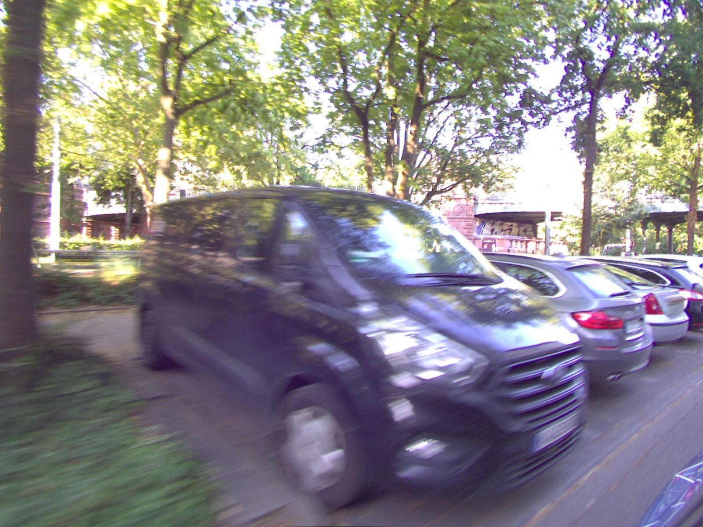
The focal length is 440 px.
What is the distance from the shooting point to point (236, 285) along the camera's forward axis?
332 cm

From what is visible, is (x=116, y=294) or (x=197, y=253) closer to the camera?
(x=197, y=253)

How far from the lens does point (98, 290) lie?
8.73 metres

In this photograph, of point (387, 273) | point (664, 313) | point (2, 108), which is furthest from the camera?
point (664, 313)

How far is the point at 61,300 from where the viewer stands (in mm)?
8080

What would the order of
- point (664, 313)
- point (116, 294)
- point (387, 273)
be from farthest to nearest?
1. point (116, 294)
2. point (664, 313)
3. point (387, 273)

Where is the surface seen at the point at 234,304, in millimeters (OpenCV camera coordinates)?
(-882, 295, 3268)

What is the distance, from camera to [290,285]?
8.78 ft

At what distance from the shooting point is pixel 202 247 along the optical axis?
3914 mm

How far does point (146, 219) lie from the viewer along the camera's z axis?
551 centimetres

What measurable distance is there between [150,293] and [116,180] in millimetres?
38328

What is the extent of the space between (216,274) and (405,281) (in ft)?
5.67

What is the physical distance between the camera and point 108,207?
41360 mm

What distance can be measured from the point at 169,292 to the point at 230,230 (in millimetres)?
1379

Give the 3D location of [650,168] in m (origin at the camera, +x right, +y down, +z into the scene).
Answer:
(13.56, -4.15, 20.20)

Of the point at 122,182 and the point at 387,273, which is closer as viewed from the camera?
the point at 387,273

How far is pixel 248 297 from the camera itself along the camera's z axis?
3133mm

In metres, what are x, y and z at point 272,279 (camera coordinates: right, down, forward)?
(-0.52, 0.10, 2.86)

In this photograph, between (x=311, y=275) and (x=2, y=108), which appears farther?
(x=2, y=108)

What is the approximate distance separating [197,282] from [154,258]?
1377 millimetres

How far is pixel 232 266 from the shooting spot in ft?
11.1

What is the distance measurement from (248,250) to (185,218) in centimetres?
143

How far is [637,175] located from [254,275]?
962 inches
